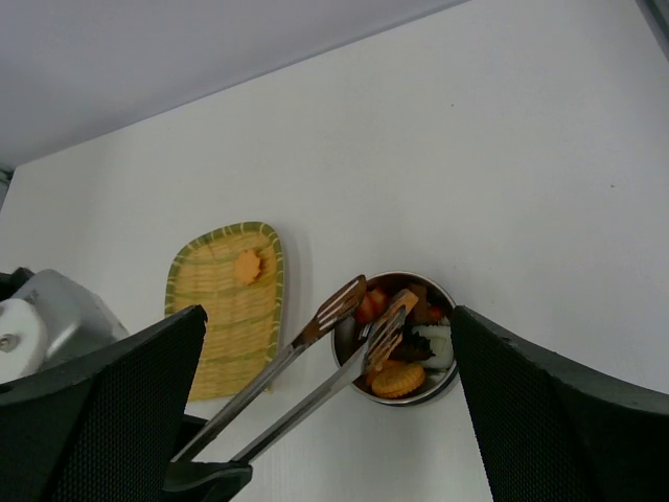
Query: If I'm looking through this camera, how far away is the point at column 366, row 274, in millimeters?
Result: 464
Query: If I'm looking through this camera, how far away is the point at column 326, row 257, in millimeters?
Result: 492
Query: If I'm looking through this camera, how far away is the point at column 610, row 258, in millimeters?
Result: 375
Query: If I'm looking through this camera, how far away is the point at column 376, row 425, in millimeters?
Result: 396
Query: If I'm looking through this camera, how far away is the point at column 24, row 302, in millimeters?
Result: 133
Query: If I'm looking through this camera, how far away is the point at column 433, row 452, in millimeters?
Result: 369
